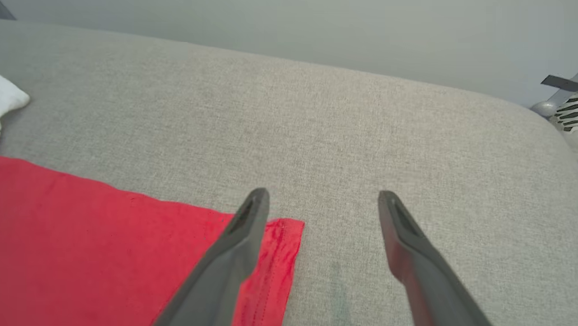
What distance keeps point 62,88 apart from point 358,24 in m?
0.393

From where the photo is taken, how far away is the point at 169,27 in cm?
54.9

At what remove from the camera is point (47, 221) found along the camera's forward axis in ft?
0.681

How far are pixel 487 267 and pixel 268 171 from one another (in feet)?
0.626

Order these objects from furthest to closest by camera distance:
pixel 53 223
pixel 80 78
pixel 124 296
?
1. pixel 80 78
2. pixel 53 223
3. pixel 124 296

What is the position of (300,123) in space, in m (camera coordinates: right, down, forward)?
(0.011, -0.038, 0.268)

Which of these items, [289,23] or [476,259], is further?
[289,23]

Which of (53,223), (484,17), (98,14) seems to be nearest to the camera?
(53,223)

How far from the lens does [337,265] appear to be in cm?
19.7

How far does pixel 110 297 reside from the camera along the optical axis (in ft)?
0.601

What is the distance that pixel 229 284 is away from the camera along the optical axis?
7.3cm

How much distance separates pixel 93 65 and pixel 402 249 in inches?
13.93

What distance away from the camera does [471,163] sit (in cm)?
24.8

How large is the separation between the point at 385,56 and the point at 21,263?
0.513m

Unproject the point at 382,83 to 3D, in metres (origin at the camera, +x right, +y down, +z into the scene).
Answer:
(0.109, -0.092, 0.316)

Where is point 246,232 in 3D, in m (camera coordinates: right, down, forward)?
(-0.013, 0.021, 0.086)

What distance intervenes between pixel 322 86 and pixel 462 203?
181mm

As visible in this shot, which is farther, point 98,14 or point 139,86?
point 98,14

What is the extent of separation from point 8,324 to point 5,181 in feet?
0.355

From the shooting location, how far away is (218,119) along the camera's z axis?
0.871 feet

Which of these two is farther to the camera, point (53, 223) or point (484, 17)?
point (484, 17)

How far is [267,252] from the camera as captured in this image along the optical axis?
19.1 cm

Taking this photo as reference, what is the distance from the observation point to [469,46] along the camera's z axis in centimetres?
41.0
